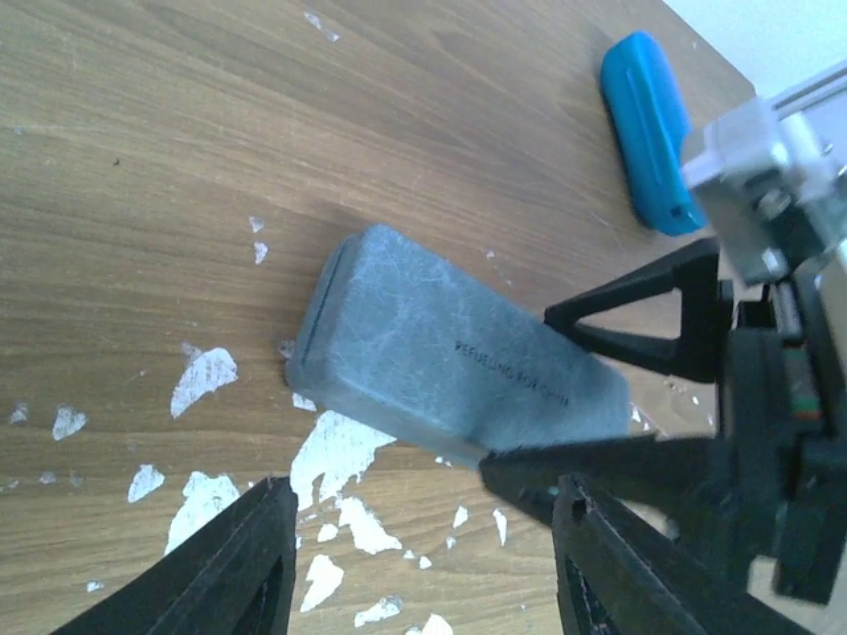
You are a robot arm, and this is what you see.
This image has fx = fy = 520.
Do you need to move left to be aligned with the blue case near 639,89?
no
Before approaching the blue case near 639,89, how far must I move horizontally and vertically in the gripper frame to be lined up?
Move 158 millimetres right and 64 millimetres up.
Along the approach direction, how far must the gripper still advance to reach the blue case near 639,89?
The blue case near 639,89: 341 millimetres.
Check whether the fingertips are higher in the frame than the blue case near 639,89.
No.
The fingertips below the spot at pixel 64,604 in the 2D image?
No.
